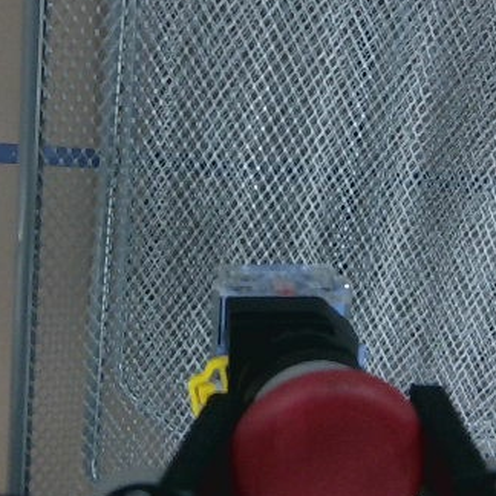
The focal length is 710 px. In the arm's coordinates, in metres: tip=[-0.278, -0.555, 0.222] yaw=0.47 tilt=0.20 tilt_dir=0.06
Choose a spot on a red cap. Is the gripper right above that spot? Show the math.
Red cap: pixel (323, 447)
Where the gripper would land: (320, 429)
Error right in the image: about -0.005 m
Error up in the image: about 0.010 m (measured in the arm's xy plane; from this camera angle, the point appears below the landing spot)
Image right, in the arm's axes = (cos(yaw), sin(yaw)) = (cos(0.47), sin(0.47)) = (0.892, 0.453)
Image up, in the arm's axes = (-sin(yaw), cos(yaw)) = (-0.453, 0.892)
Move = error right * image right + error up * image up = -0.005 * (0.892, 0.453) + 0.010 * (-0.453, 0.892) = (-0.009, 0.007) m
Goal = tip + move = (-0.278, -0.555) + (-0.009, 0.007) = (-0.287, -0.548) m
Length of the move = sqrt((-0.009)^2 + 0.007^2) = 0.011 m
Lined up (within 0.02 m)? 0.011 < 0.02, so yes
